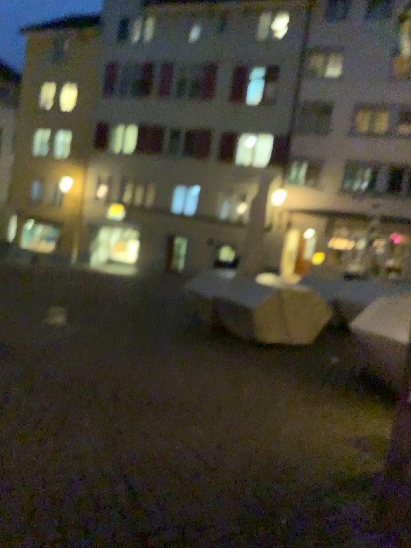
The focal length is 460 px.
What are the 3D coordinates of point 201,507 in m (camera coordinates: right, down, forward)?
(-0.02, 1.16, 2.24)

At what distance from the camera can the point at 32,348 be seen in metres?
4.66

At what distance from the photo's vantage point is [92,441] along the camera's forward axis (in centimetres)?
281

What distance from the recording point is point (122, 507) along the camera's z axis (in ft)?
7.10

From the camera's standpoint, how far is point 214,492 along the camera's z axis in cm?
239

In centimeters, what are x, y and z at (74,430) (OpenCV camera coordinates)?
(-82, 103, 294)

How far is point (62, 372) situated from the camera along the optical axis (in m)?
4.06

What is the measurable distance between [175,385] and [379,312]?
2.23 m

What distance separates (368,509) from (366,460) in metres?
0.57

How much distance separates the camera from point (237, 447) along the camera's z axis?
2.94 m

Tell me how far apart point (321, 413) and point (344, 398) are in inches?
20.1

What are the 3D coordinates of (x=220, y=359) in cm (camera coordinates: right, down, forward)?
(17, 97, 490)

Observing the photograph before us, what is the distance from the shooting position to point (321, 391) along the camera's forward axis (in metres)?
4.17

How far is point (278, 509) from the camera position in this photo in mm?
2305

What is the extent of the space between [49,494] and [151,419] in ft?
3.51

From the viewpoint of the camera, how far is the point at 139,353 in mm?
4828
